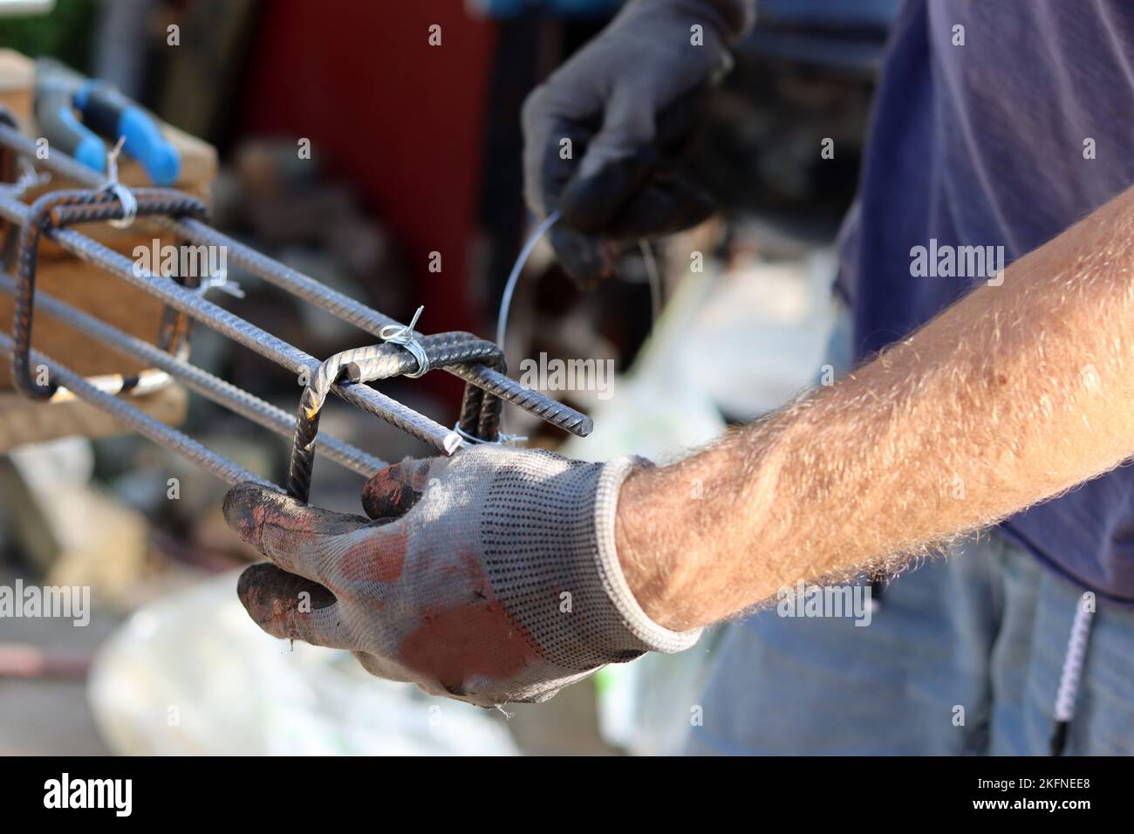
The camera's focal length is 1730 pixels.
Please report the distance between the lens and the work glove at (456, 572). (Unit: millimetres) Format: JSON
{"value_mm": 738}
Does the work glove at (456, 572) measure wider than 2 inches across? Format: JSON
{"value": true}
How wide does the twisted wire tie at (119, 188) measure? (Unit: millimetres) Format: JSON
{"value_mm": 15}
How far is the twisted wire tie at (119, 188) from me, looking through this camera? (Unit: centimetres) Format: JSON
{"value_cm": 91.0}
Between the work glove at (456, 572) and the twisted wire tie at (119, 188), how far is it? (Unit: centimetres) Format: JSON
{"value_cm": 31.5}
